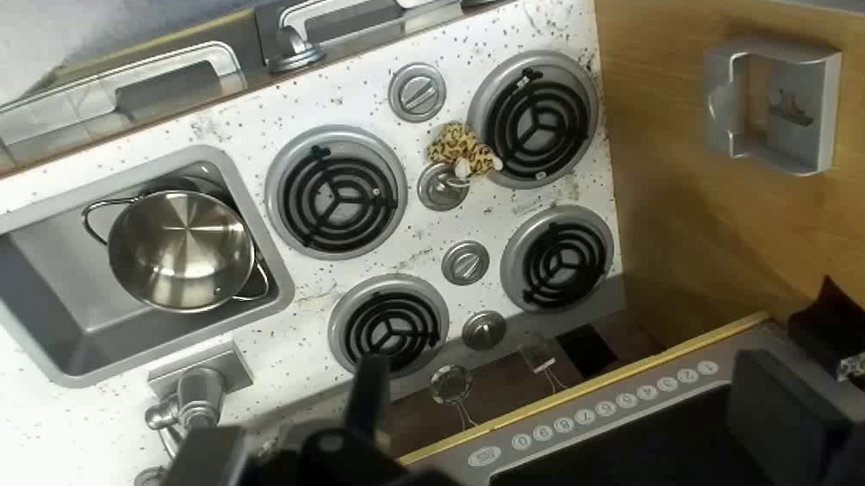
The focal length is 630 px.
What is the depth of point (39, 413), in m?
0.632
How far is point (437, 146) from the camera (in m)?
0.602
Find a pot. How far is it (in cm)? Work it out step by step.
Location: (180, 250)
Edges: (109, 264), (250, 236)
Size in the image = sqrt((250 - 109)**2 + (264 - 236)**2) = 144 px
Actual size ~ 12.7 cm
Depth = focal length * actual size / size in the image = 630 * 12.7 / 144 = 55.6 cm
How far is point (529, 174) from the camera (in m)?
0.627
